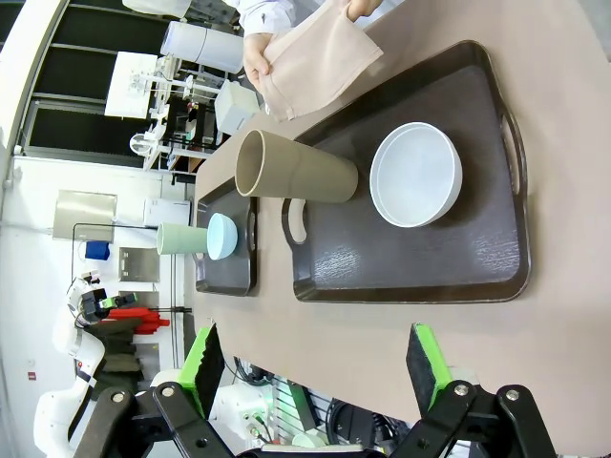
Pixel (127, 169) vs pixel (333, 420): how much deeper into the scene is the first? Tell me briefly.
=> By about 127.3 inches.
Q: distance between pixel (284, 325) and pixel (374, 218)? Tell me briefly.
=> Straight line: 11.8 inches.
the depth at pixel (199, 395)? Tell me briefly.
=> Approximately 4.0 inches.
Tell me the distance from the viewpoint to pixel (367, 164). Tell me briefly.
=> Roughly 19.1 inches from the viewpoint.
